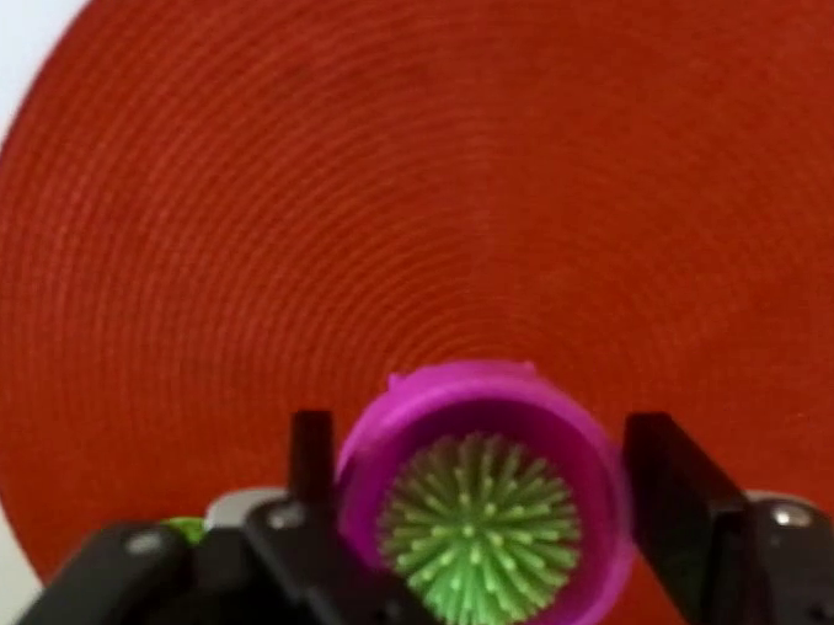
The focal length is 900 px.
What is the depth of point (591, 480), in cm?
16.8
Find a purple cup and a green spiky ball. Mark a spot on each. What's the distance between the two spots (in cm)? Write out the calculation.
Purple cup: pixel (450, 400), depth ≈ 16.6 cm
Green spiky ball: pixel (479, 523), depth ≈ 17.2 cm
Offset across the image ≈ 2.5 cm
Depth offset = 17.2 - 16.6 = 0.6 cm
Total distance = sqrt(offset across the image^2 + depth offset^2) = sqrt(2.5^2 + 0.6^2) = 2.6 cm
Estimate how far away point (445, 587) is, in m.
0.173
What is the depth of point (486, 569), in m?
0.172
